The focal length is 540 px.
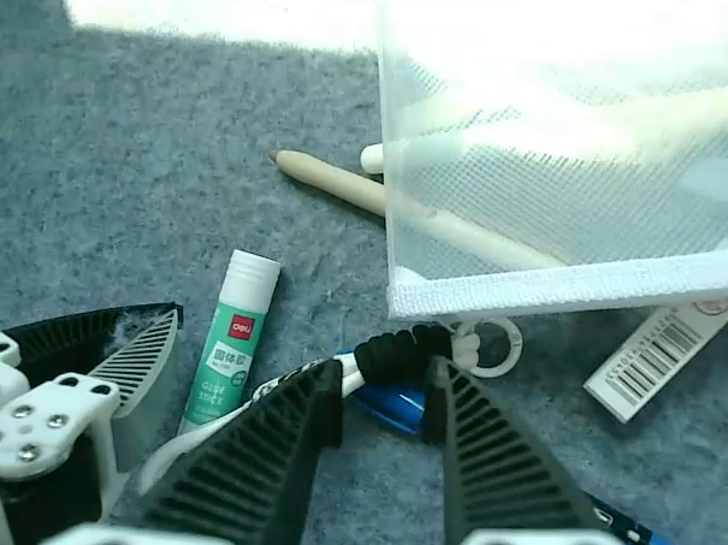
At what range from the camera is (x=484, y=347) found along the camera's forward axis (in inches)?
7.43

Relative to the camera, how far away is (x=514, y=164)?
191 mm

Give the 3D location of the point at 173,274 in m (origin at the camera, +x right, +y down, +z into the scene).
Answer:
(-0.085, 0.001, 0.245)

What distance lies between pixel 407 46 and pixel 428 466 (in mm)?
161

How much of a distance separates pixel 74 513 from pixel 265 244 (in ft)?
0.392

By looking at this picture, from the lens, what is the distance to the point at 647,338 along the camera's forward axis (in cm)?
15.5

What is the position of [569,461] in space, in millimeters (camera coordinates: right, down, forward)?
(66, 61, 173)

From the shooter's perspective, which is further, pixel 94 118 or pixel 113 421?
pixel 94 118

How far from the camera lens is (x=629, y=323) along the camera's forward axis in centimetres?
17.1

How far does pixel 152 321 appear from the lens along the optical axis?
0.669 ft

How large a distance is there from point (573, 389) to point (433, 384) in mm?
78

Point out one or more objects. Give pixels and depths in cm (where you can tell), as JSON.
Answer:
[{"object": "barcode tag", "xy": [666, 347], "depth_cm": 15.3}, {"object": "blue pen", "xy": [389, 408], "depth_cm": 18.6}, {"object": "cable", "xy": [401, 347]}]

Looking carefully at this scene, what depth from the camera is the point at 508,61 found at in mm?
200

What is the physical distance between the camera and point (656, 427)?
0.164 m

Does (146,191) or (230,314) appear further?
(146,191)

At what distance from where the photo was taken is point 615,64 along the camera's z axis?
0.186m

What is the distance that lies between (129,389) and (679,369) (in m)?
0.168

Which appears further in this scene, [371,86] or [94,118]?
[94,118]
